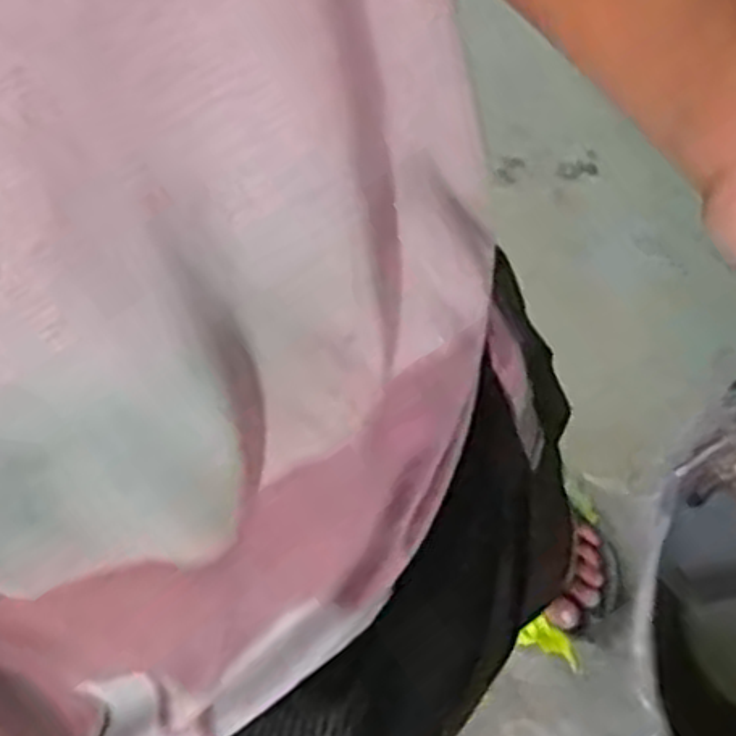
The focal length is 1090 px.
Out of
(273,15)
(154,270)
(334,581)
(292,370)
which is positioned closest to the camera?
(273,15)

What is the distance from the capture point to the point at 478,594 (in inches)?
17.80

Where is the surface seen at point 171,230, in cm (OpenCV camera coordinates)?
(-4.6, -3.3, 27.2)

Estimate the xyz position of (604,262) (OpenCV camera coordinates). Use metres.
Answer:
(0.317, -0.142, 1.433)

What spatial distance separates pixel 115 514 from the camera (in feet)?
1.078

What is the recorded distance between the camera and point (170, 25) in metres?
0.232

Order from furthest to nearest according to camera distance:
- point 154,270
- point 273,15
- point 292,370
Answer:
point 292,370, point 154,270, point 273,15

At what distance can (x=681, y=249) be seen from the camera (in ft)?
4.658

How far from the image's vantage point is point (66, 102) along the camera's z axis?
228mm

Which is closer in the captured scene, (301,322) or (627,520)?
(301,322)

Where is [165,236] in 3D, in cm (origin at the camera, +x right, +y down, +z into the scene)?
(-4.7, -3.1, 27.1)

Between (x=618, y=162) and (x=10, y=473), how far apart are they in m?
1.282

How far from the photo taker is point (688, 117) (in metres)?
0.313

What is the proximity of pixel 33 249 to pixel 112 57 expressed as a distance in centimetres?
4.6

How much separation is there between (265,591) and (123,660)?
0.170ft

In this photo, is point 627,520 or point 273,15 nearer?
point 273,15

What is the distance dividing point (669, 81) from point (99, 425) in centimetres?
18.7

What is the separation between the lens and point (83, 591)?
1.190 ft

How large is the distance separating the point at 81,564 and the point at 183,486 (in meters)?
0.043

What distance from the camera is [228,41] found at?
0.804 ft

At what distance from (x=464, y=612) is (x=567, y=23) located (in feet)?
0.780

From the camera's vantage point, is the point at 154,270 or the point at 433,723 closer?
the point at 154,270

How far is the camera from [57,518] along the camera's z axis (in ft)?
1.057
